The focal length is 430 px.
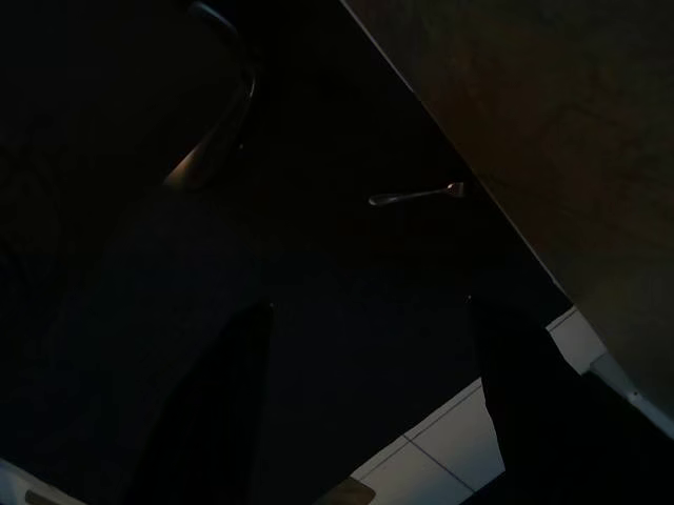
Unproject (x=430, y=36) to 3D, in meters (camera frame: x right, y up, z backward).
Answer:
(0.072, 0.161, -0.326)

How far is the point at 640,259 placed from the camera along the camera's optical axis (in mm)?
302

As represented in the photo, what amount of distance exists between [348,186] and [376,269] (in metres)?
0.134

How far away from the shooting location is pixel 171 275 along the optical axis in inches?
24.19

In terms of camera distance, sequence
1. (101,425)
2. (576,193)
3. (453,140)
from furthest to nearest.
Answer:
(101,425) → (453,140) → (576,193)

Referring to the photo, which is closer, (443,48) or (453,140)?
(443,48)

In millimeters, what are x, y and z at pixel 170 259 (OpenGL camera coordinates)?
(-237, -20, -606)

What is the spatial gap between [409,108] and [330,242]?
211 millimetres

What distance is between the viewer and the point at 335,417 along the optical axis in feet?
2.403

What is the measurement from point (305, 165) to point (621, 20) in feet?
1.457

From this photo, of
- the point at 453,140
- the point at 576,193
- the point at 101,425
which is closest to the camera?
the point at 576,193

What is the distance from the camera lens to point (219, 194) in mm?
580

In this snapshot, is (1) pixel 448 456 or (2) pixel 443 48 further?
(1) pixel 448 456

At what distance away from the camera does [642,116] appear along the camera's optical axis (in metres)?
0.184

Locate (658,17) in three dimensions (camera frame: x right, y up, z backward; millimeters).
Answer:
(108, 76, -143)

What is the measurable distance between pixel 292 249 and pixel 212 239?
0.114 m

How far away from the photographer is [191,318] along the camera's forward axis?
0.639 metres

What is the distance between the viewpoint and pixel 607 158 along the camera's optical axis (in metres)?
0.236

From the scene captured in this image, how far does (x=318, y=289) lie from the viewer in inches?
25.23

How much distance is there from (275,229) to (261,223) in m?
0.021

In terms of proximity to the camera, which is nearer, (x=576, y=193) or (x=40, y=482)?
(x=576, y=193)

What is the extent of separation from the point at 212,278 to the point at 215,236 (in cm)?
6.5

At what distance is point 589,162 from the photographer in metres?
0.259
